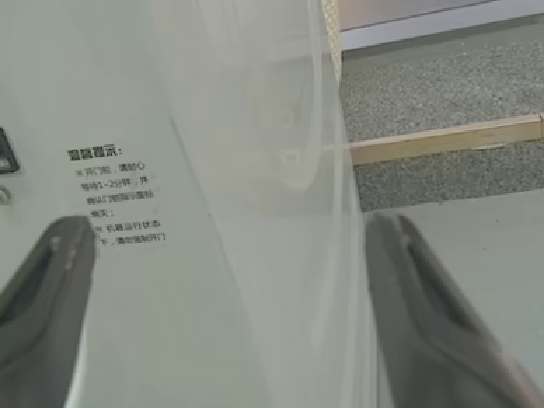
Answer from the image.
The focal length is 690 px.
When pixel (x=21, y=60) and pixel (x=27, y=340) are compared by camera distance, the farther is pixel (x=21, y=60).
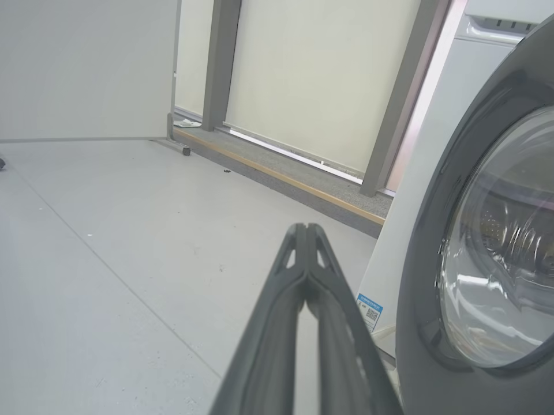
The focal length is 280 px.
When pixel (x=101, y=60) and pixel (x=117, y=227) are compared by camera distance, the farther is pixel (x=101, y=60).
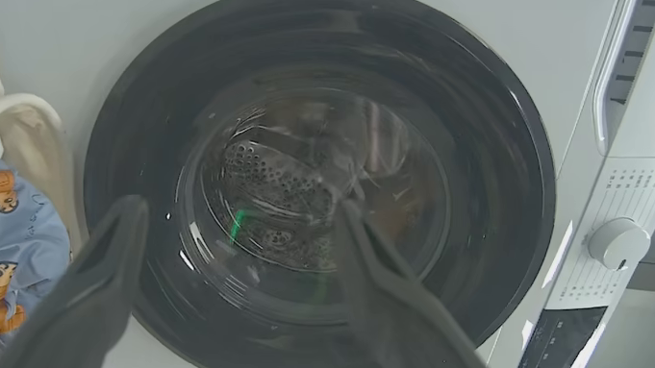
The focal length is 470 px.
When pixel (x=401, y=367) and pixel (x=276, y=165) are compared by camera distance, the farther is pixel (x=276, y=165).
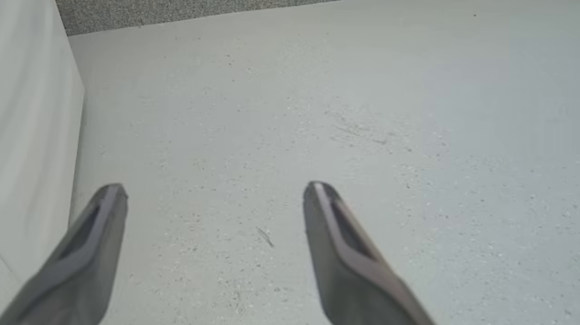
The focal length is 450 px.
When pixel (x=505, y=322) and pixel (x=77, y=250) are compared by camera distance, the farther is pixel (x=505, y=322).
